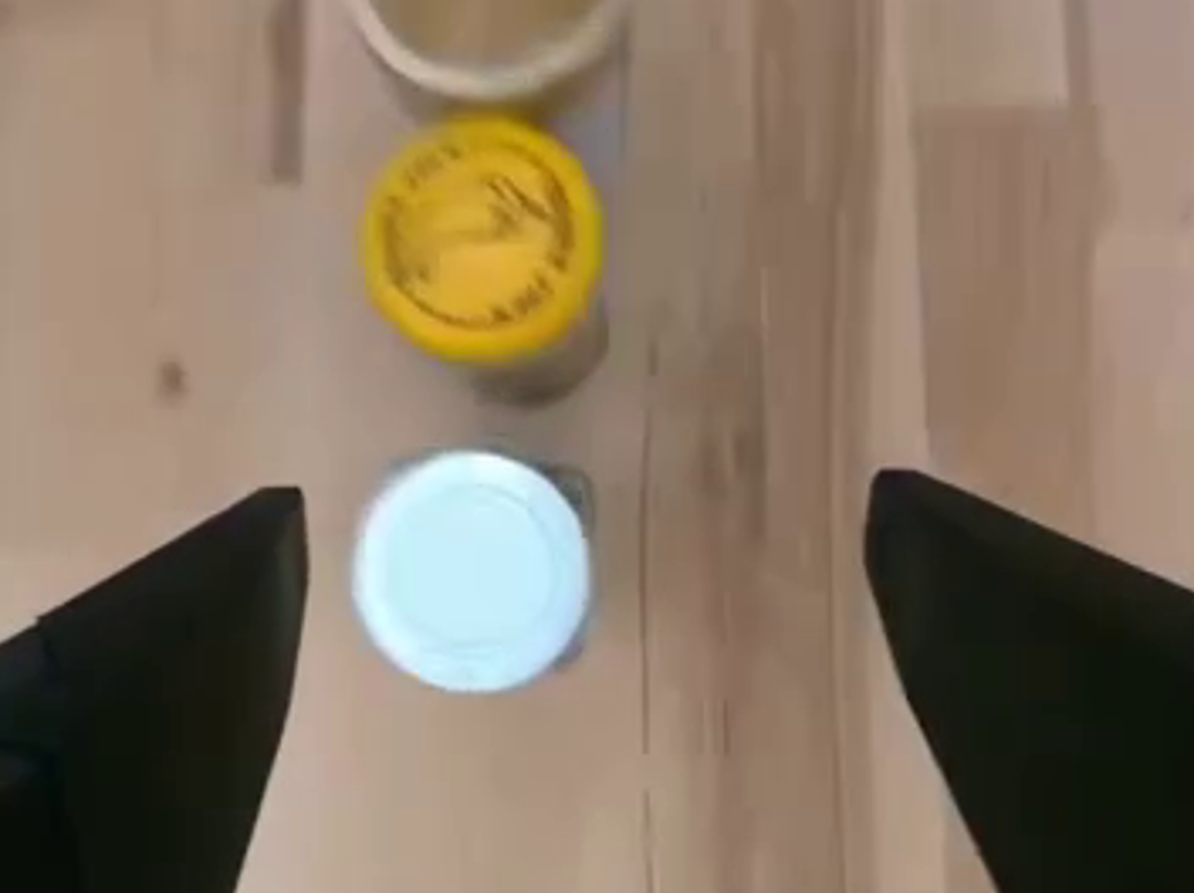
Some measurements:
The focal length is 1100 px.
**With image rows numbered from the top starting at zero, is the row number of the white-capped jar seen at (x=471, y=573) smaller than that of the yellow jar seen at (x=478, y=241)?
(A) no (B) yes**
A

**Printing this photo line by line beginning at the top, would the white-capped jar seen at (x=471, y=573) start printing earlier than the yellow jar seen at (x=478, y=241)?
(A) no (B) yes**
A

